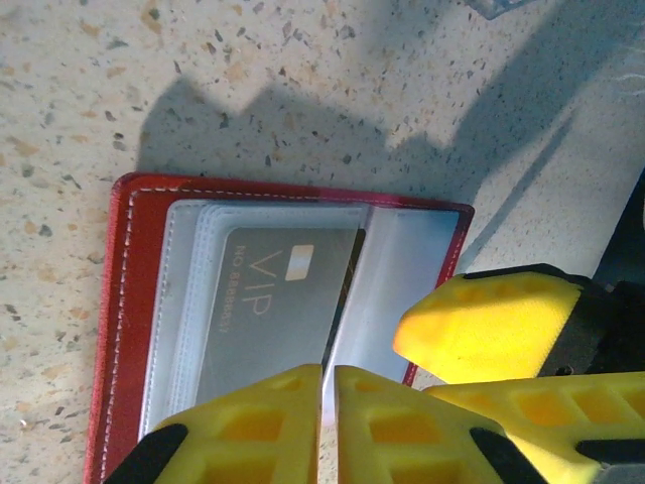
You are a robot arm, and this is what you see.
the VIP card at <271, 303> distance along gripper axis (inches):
1
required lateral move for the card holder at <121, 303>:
left
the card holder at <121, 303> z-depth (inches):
3
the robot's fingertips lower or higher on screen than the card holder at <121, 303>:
lower
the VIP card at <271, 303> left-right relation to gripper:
left
